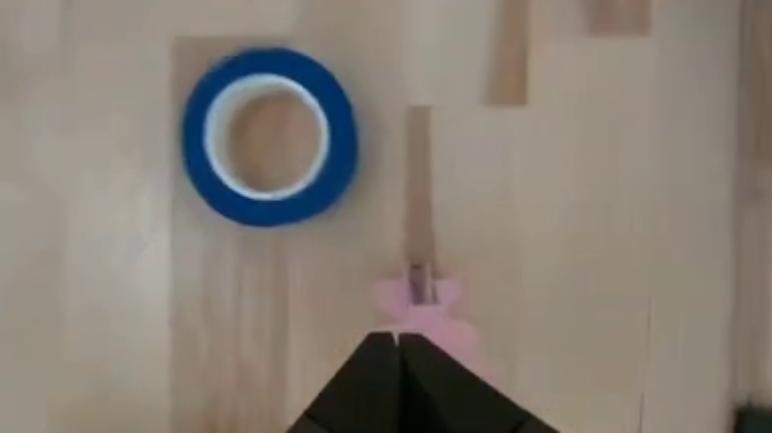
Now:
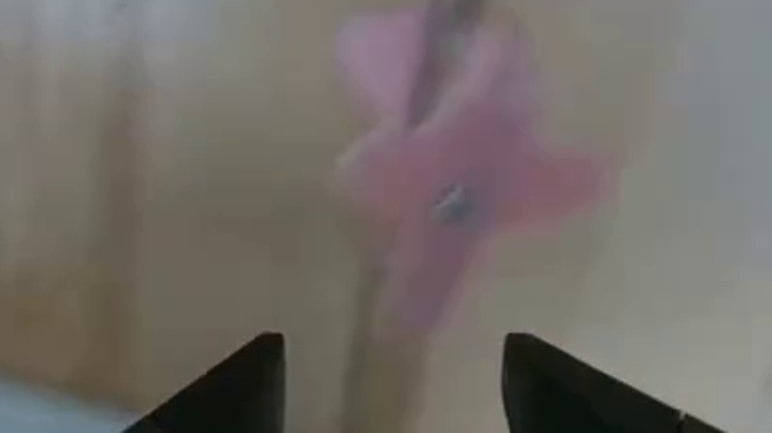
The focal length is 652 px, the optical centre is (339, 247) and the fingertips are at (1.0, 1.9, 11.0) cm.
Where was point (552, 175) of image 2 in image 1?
[483, 344]
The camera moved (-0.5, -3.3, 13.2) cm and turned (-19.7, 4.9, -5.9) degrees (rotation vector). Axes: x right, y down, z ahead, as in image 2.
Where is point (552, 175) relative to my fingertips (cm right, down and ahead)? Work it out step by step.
In image 1: (483, 344)
Lens distortion: small
With the camera's turn undone = (483, 344) rotated by (19.7, -4.9, 5.9) degrees = (427, 129)
Shift in x = 427 - 552 = -125 px
Pixels from centre = 427 - 339 = 88 px
Depth = (focal length · move right - pixels from centre · move ahead) / shift = (652 · (-0.5) - 88 · 13.2) / (-125) = (-326 - 1161.6) / (-125) = -1487.6 / (-125) = 11.9 cm
Right of the camera = (x - centre x) · depth / focal length = (552 - 339) · 11.9 / 652 = 3.9 cm
Down from the camera = (y - centre y) · depth / focal length = (175 - 247) · 11.9 / 652 = -1.3 cm
From the fingertips = (right, down, depth) - fingertips = (3.9, -1.3, 11.9) - (1.0, 1.9, 11.0) = (2.9, -3.2, 0.9) cm
If I closed now, would that point be between the fingertips? no
